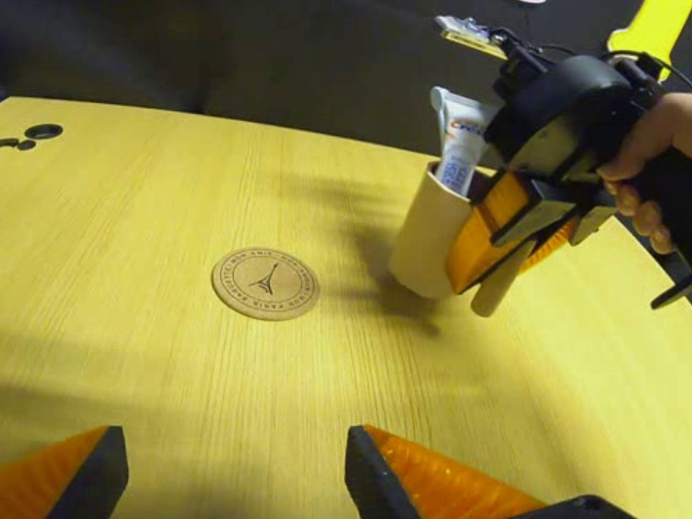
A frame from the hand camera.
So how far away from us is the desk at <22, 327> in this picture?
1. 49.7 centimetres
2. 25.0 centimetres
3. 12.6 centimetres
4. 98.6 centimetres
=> 2
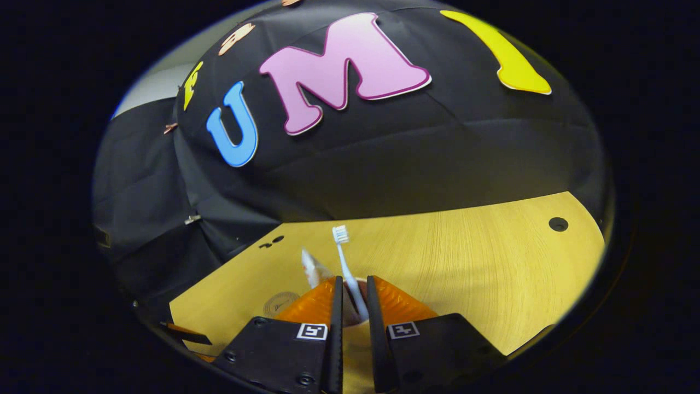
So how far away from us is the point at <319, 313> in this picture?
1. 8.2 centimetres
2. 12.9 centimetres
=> 1
